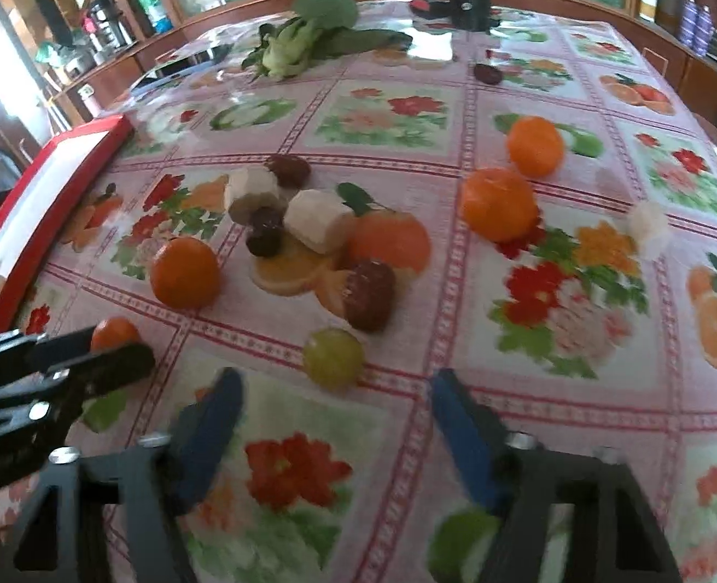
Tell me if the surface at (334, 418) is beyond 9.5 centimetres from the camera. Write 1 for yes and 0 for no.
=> 1
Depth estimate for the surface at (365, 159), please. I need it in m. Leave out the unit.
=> 0.195
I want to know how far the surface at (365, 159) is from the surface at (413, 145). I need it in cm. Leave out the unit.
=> 3.3
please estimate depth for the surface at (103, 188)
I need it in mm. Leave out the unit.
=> 248
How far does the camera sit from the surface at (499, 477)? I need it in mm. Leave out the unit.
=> 66
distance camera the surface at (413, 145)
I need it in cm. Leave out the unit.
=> 19.7
